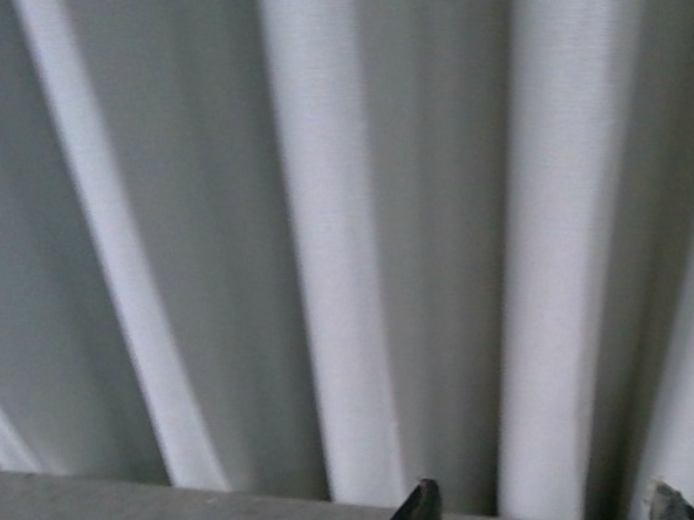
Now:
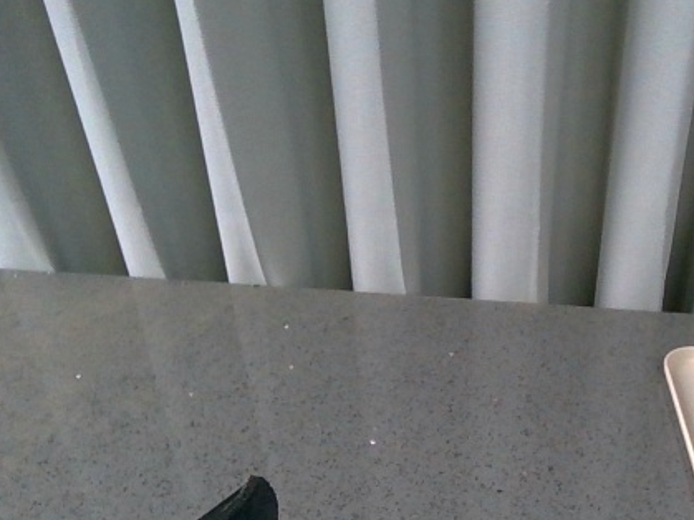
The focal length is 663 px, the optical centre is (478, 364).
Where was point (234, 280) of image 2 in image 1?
[3, 466]
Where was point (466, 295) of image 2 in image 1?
[321, 484]
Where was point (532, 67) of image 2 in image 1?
[358, 213]
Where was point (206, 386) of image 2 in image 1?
out of view
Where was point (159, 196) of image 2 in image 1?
out of view
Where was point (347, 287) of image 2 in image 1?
[165, 467]
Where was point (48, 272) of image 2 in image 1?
out of view
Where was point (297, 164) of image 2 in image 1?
[67, 321]
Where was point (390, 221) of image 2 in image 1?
[190, 406]
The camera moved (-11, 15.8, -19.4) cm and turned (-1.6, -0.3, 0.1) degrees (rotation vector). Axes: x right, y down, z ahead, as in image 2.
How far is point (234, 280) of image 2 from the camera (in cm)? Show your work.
Match in image 1: (3, 466)
Lens distortion: small
Corrected for the turn = (3, 466) rotated by (1.6, 0.3, -0.1) degrees = (10, 448)
Disparity in x = 10 - 234 = -224 px
Pixels from centre = 10 - 478 = -468 px
Depth = (focal length · move right - pixels from centre · move ahead) / disparity = (663 · (-11) - (-468) · (-19.4)) / (-224) = (-7293 - 9079.2) / (-224) = -16372.2 / (-224) = 73.1 cm
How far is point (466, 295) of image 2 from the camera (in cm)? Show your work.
Match in image 1: (321, 484)
Lens distortion: small
Corrected for the turn = (321, 484) rotated by (1.6, 0.3, -0.1) degrees = (326, 465)
Disparity in y = 465 - 295 = 170 px
Pixels from centre = 465 - 364 = 101 px
Depth = (focal length · move down - pixels from centre · move ahead) / disparity = (663 · 15.8 - 101 · (-19.4)) / 170 = (10475.4 - (-1959.4)) / 170 = 12434.8 / 170 = 73.1 cm
